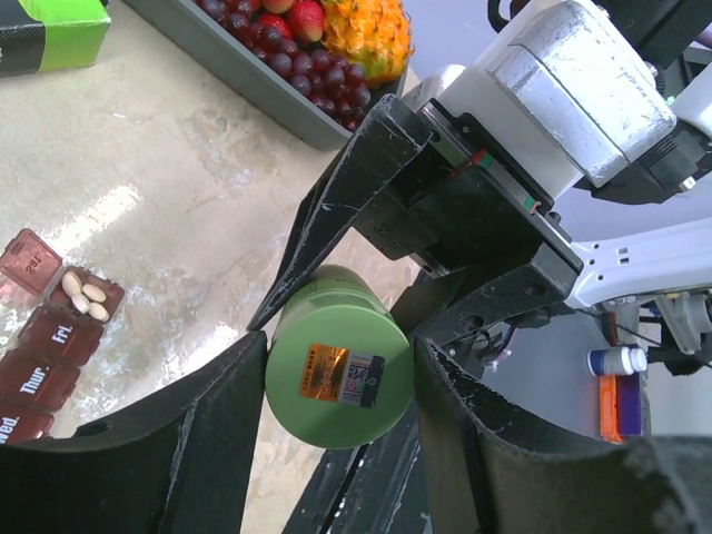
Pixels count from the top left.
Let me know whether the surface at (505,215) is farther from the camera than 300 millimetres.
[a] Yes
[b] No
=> [b]
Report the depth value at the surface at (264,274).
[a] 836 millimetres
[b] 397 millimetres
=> [b]
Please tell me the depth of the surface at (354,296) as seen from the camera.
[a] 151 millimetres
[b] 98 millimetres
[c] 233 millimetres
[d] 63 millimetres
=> [a]
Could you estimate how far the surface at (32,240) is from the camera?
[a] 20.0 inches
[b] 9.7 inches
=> [b]
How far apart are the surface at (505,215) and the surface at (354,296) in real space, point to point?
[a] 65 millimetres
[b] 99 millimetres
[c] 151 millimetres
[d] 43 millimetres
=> [a]
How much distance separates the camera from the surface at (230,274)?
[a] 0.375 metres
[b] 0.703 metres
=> [a]
